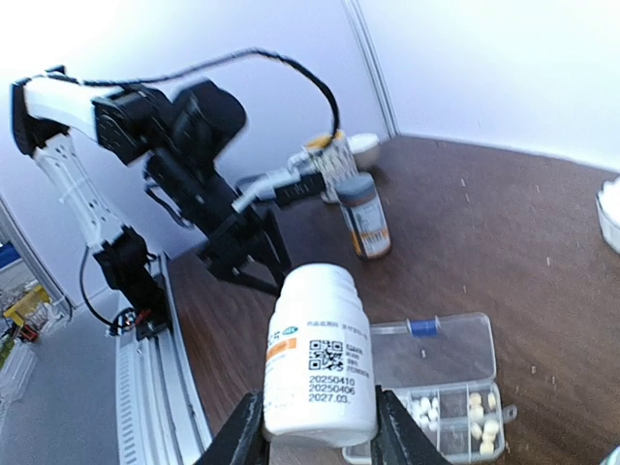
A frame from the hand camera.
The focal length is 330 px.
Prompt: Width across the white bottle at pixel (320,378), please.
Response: The white bottle at pixel (320,378): about 0.030 m.

